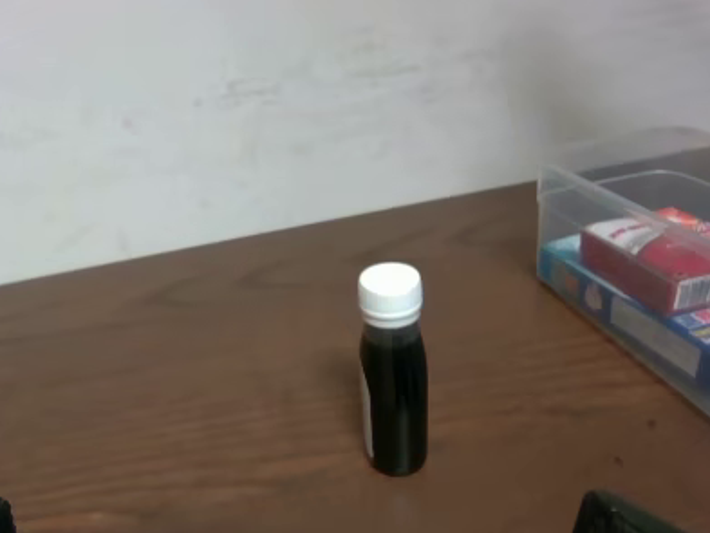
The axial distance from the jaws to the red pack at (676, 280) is 23.2 cm.
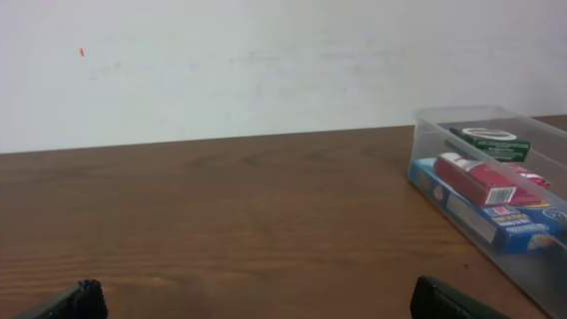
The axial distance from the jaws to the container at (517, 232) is 17.6 cm.
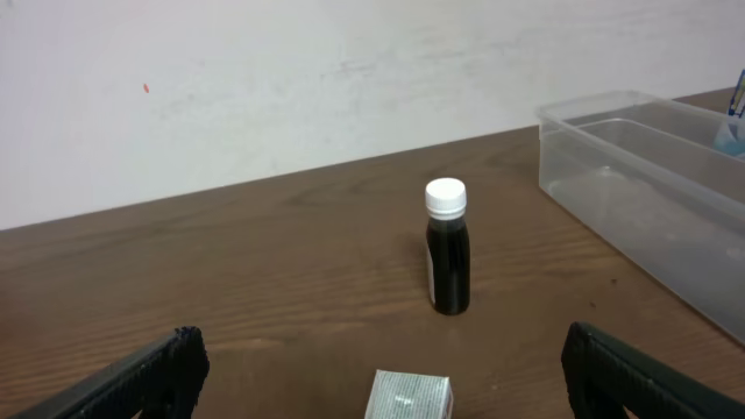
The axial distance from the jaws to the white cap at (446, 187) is 18.8 cm.
